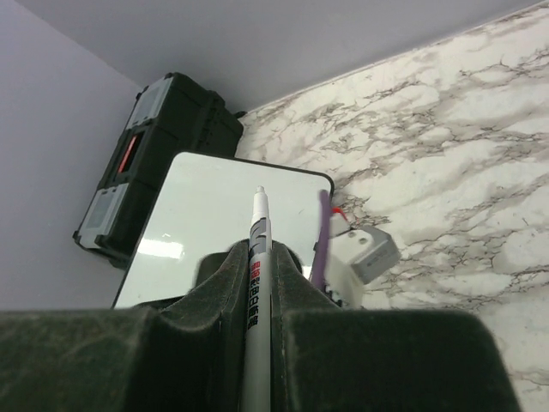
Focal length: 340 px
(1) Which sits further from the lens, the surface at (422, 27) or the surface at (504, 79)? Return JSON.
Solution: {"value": "surface at (422, 27)"}
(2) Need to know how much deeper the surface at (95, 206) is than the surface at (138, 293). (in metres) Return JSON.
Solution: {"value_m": 0.142}
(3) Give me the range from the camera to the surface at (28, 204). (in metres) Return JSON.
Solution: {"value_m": 0.652}
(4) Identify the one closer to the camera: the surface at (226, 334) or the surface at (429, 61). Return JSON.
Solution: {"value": "surface at (226, 334)"}
